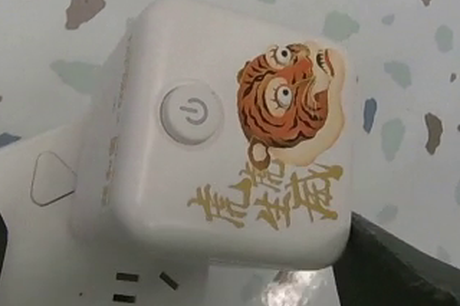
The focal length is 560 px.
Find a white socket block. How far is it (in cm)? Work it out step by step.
Position in the image: (223, 124)
Opposite edges: (202, 259), (246, 16)
Apparent span = sqrt((246 - 202)^2 + (259 - 16)^2) = 247 px
True span: about 5.5 cm
Depth = focal length * true span / apparent span = 560 * 5.5 / 247 = 12.5 cm
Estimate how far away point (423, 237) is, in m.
0.243
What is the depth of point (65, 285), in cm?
14.8
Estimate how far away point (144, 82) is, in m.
0.116
